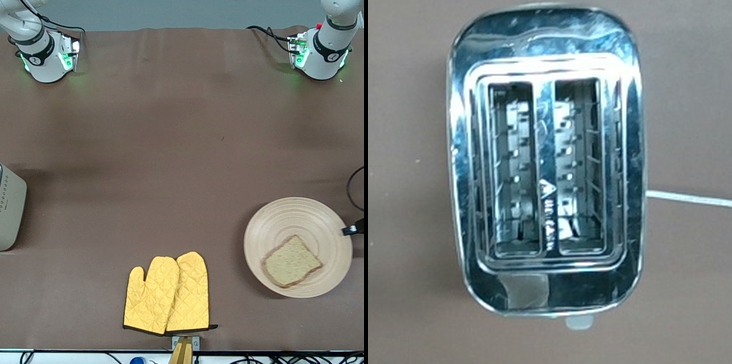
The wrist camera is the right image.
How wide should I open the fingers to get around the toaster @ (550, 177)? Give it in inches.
About 6 in
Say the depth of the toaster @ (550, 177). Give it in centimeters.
About 44 cm
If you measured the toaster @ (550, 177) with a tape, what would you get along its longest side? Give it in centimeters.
About 25 cm
